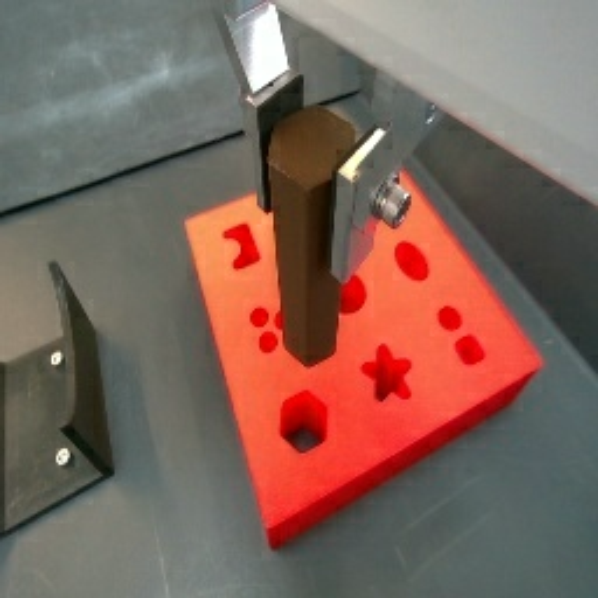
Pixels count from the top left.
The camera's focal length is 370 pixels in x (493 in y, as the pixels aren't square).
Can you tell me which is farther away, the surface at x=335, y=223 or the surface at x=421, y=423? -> surface at x=421, y=423
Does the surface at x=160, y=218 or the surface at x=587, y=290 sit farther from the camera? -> surface at x=160, y=218
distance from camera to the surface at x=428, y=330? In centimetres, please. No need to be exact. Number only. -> 29
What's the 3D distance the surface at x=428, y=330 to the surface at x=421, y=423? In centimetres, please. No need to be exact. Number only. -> 6
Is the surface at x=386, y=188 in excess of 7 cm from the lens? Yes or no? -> Yes.
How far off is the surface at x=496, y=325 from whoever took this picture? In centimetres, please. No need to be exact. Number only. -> 29
